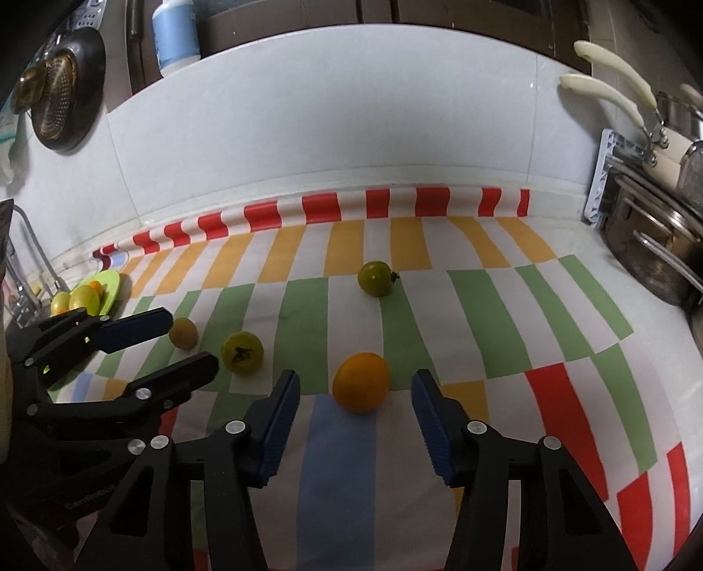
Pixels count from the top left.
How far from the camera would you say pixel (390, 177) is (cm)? It's about 30.5 centimeters away.
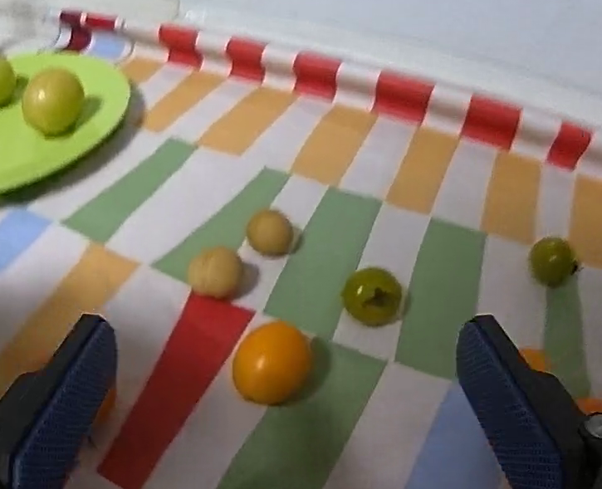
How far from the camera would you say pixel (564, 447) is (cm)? It's about 7.4 centimeters away.
